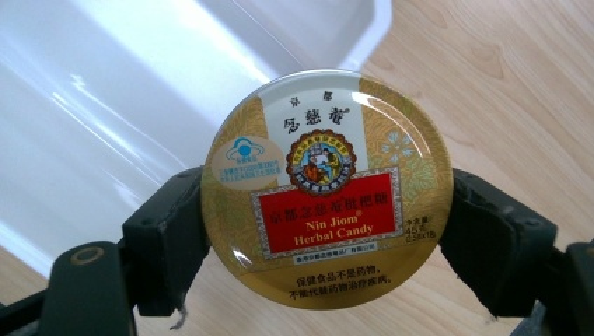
Identify the red label and give its position relative to the camera as x, y, z in centimetres, using the axes x right, y down, z forward.
Answer:
(0.3, 1.4, 8.0)
